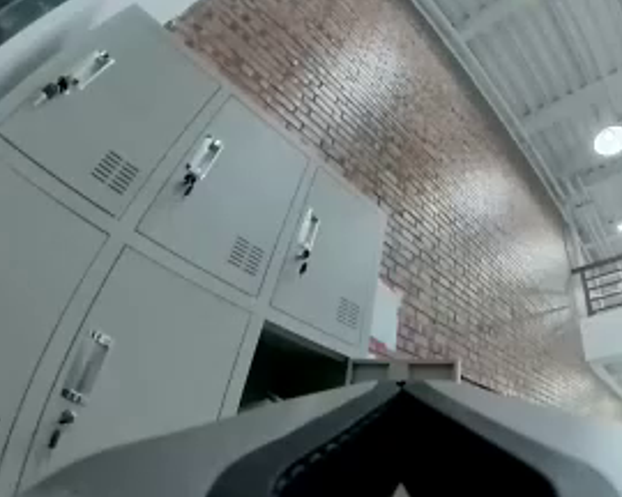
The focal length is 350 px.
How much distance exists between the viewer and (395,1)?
2.739 metres

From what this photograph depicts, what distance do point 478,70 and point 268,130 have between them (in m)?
3.842

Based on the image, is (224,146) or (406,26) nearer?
(224,146)

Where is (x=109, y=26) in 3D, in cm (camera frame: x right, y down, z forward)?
(-43.4, -43.4, 60.1)

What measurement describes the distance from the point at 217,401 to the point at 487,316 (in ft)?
6.764

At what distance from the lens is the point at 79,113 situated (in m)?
0.549

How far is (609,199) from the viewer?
415.6cm

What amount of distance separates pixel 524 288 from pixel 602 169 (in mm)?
3210

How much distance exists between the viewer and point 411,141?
2131 mm

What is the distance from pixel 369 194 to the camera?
1709 mm

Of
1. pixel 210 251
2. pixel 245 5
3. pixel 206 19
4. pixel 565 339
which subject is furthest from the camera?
pixel 565 339

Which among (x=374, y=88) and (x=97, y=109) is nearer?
(x=97, y=109)

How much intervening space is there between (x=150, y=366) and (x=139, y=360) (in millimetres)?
22

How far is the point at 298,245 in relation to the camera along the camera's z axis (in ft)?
2.645

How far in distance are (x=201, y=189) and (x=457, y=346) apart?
1690mm

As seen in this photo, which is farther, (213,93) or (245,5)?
(245,5)

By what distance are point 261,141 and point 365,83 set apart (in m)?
1.435

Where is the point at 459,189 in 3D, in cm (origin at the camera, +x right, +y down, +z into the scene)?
(110.0, -42.8, 239.8)

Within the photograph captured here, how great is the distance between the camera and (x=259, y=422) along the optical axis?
8.6 centimetres

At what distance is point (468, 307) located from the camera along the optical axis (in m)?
2.032

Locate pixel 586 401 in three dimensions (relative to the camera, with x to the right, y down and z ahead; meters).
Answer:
(2.904, 1.814, 2.982)

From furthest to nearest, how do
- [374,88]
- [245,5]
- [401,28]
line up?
[401,28] > [374,88] > [245,5]

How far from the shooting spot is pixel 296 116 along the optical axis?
151.0cm
